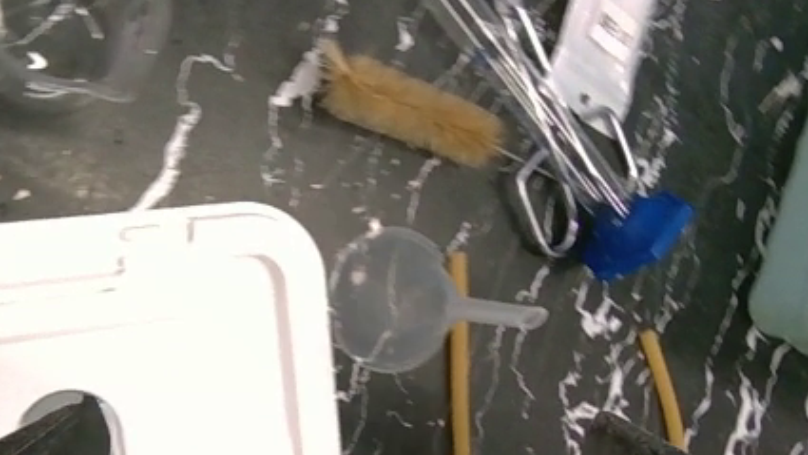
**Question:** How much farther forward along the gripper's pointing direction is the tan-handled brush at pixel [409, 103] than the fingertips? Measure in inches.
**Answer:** 7.9

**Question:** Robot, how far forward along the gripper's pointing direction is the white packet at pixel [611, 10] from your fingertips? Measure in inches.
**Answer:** 11.3

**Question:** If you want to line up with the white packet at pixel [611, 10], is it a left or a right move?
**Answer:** right

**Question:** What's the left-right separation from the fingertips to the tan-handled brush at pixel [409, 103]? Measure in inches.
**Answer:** right: 1.0

